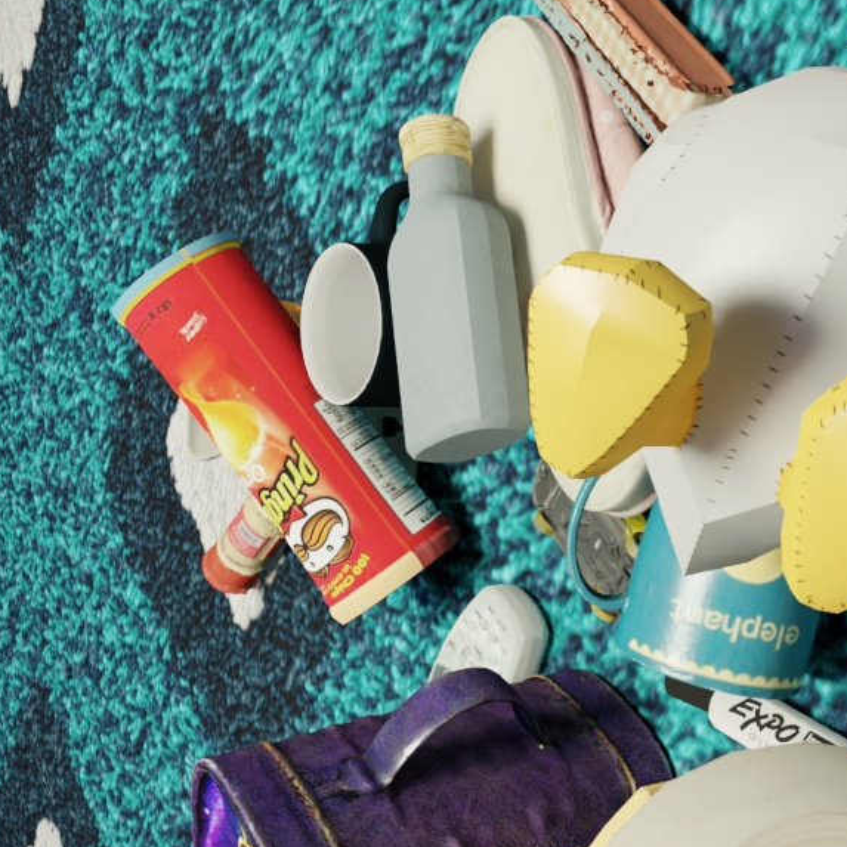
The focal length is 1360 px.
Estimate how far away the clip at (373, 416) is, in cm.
83.7
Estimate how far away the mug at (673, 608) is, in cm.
56.6
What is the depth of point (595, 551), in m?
0.658
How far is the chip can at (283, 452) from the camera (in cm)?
76.5
